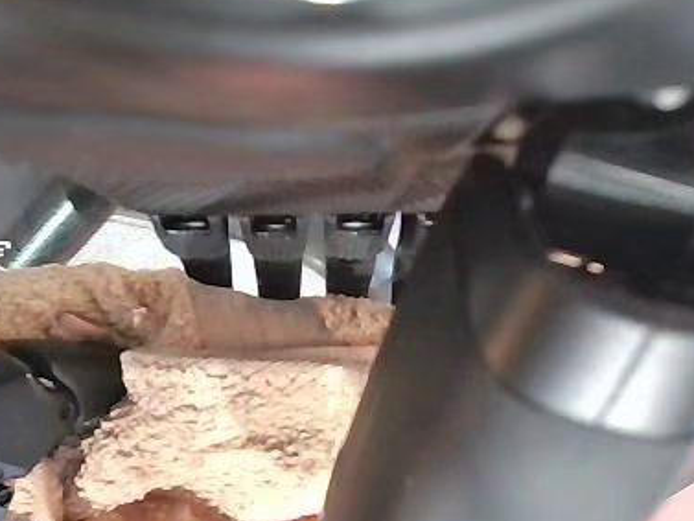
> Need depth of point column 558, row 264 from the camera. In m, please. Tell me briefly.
It's 0.049 m away.
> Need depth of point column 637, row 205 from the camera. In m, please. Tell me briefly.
It's 0.054 m away.
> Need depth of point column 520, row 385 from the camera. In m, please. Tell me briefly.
It's 0.050 m away.
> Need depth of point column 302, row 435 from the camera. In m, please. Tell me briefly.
It's 0.129 m away.
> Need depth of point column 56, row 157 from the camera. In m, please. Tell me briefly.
It's 0.071 m away.
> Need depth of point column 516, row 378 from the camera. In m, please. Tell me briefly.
It's 0.050 m away.
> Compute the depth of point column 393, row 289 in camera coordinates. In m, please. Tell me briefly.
Estimated at 0.147 m.
